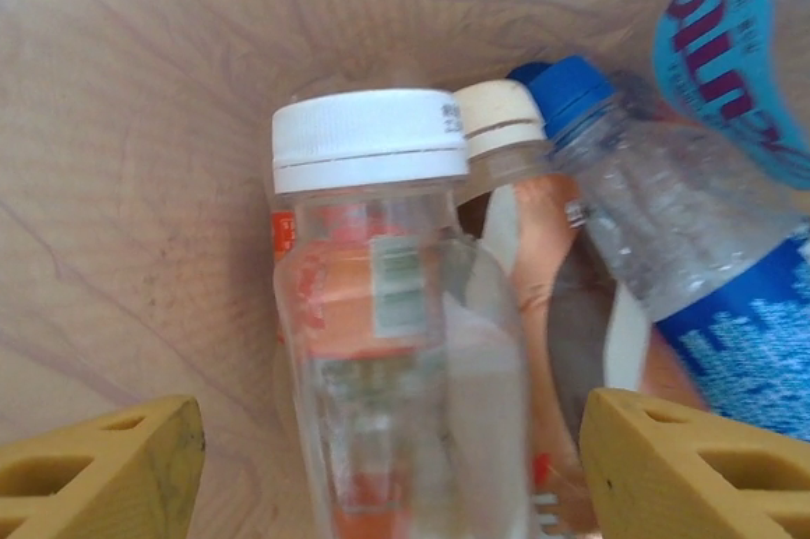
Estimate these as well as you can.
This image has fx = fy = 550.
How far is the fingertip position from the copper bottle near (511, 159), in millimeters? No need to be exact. 67 millimeters.
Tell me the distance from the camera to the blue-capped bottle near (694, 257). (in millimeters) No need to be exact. 128 millimeters.
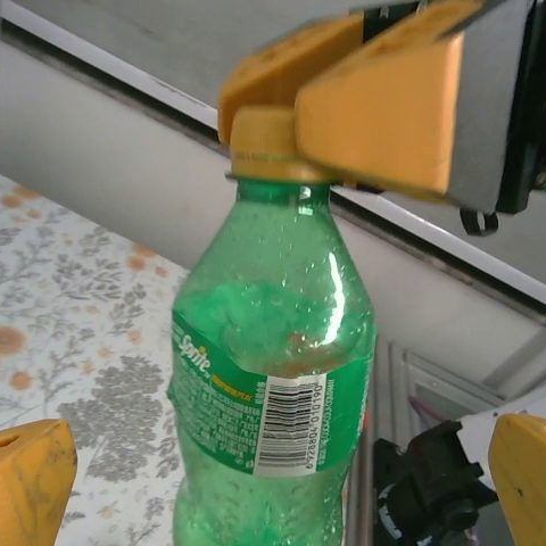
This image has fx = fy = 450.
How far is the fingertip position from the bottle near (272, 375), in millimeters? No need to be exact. 18 millimeters.
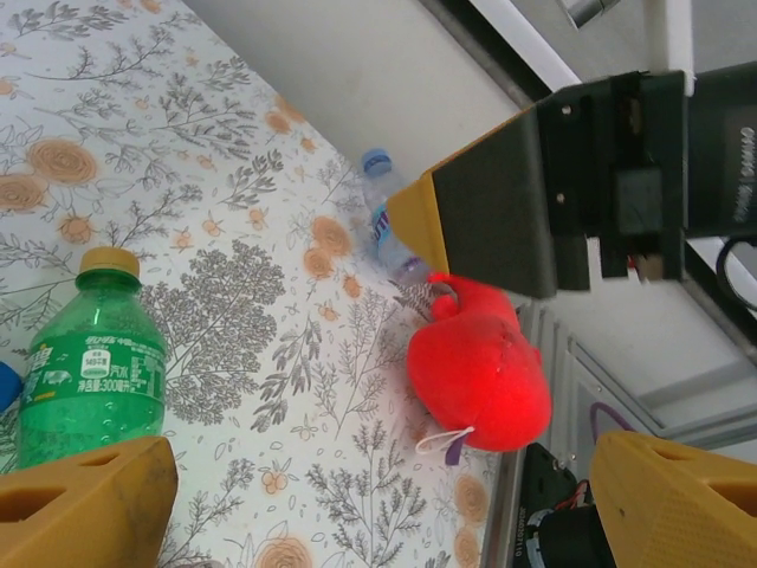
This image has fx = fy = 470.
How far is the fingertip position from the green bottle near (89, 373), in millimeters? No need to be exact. 171 millimeters.
